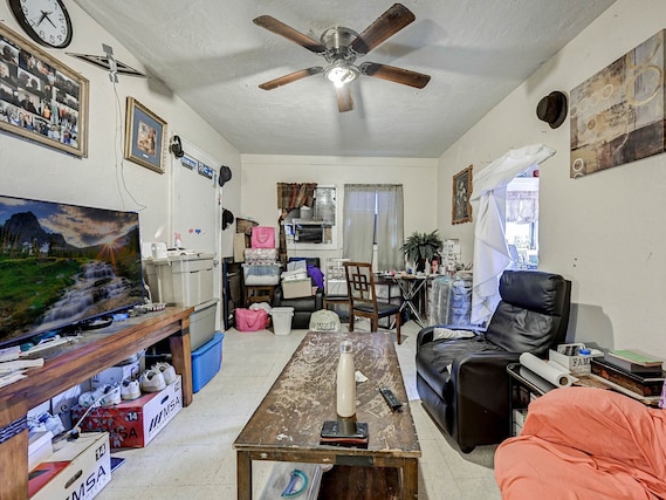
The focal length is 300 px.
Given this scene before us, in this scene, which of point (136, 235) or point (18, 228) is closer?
point (18, 228)

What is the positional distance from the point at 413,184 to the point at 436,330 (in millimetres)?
3255

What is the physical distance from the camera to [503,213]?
2.69 meters

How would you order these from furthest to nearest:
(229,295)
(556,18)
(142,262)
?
(229,295) > (142,262) > (556,18)

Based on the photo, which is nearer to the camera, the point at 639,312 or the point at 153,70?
the point at 639,312

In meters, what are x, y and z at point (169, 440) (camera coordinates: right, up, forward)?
(-0.98, -1.15, 1.90)

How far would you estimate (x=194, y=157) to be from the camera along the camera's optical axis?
3.45 metres

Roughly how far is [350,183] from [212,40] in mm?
3108

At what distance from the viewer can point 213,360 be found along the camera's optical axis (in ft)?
9.04

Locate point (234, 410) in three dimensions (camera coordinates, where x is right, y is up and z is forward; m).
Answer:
(-0.69, -1.15, 2.23)

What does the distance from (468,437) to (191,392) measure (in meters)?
1.93

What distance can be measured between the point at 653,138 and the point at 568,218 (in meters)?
0.71

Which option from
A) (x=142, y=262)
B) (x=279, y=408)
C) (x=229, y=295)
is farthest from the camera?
(x=229, y=295)

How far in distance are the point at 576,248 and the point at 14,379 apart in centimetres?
292

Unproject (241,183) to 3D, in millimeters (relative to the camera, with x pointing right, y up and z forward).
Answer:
(-1481, 1099, 5112)

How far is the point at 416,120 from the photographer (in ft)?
11.3

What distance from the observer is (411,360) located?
3073 millimetres

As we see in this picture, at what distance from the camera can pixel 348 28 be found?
1.98 m

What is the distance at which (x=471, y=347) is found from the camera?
212cm

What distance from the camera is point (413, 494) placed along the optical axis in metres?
0.99

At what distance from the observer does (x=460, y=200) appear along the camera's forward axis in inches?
154

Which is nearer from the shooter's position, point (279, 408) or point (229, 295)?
point (279, 408)

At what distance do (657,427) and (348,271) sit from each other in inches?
115
